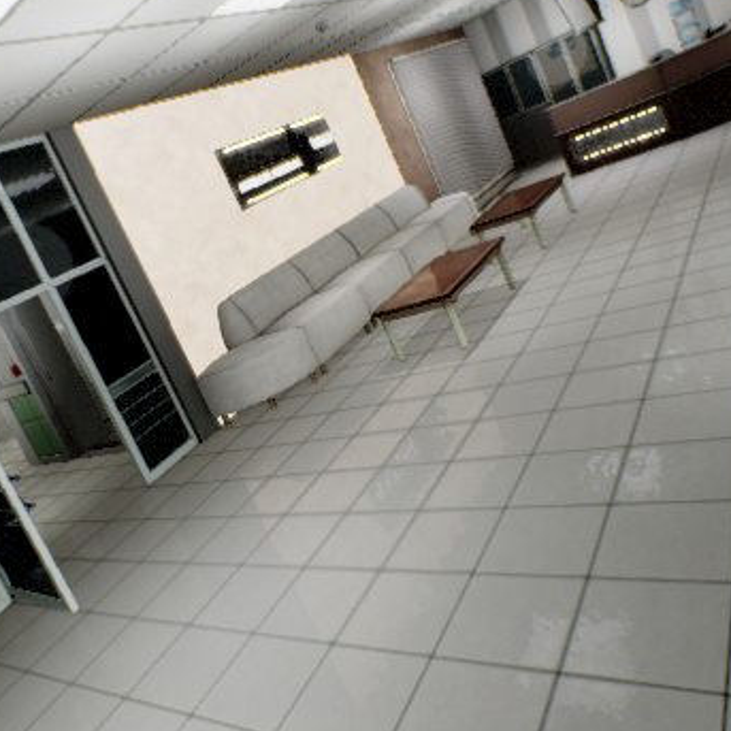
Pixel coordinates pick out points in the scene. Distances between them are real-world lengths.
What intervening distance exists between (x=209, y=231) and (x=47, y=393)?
2.87 m

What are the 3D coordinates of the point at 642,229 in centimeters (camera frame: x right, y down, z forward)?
(270, -141, 739)

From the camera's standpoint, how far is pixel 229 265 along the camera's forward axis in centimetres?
738

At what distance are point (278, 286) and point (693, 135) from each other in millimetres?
6963

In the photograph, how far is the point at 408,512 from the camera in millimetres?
4012

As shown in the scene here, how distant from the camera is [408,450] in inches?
186

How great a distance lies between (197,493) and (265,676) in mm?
2505

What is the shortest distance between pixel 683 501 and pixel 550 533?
554mm

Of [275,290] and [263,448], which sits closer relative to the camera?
[263,448]

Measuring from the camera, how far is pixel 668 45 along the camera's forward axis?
43.5ft

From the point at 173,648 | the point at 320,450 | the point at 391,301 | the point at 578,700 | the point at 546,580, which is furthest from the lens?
the point at 391,301

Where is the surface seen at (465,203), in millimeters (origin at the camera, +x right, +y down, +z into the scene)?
(1428, -2477, 10543)

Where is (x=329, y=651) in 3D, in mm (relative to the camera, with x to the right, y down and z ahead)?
(-190, 1258, 3172)

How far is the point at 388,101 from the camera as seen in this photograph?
11186mm

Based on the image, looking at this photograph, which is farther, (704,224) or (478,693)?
(704,224)

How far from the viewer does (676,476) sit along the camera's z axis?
11.3 feet

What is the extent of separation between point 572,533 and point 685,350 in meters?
1.81

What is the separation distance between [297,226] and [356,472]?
461cm

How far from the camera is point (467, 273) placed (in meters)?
6.30

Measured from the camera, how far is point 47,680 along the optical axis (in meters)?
3.75

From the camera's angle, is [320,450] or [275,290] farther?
[275,290]

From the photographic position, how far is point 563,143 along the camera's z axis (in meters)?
11.5

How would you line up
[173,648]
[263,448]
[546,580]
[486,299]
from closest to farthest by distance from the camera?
[546,580]
[173,648]
[263,448]
[486,299]
